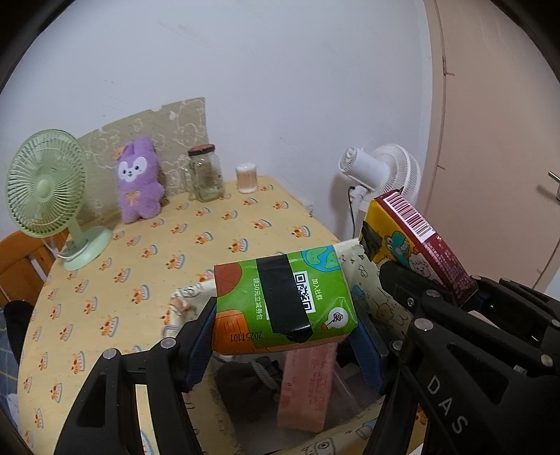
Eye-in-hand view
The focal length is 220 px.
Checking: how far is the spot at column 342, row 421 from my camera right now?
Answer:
4.9 inches
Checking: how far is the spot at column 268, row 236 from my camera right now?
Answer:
15.7 inches
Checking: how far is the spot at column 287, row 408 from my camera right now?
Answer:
5.4 inches
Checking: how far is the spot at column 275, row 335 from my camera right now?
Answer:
3.7 inches
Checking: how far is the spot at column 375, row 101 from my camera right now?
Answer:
26.6 inches
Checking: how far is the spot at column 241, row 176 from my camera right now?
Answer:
21.3 inches
